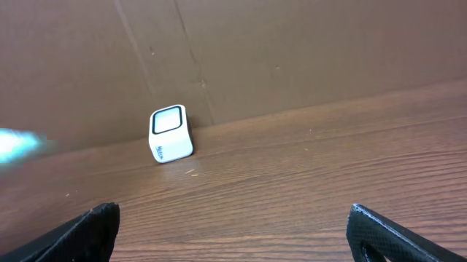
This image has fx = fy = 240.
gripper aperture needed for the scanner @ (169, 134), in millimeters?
93 millimeters.
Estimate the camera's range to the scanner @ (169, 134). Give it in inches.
20.4 inches.
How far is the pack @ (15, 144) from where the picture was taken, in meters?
0.801 meters.
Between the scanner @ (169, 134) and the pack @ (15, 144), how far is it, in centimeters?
66.7 centimeters.
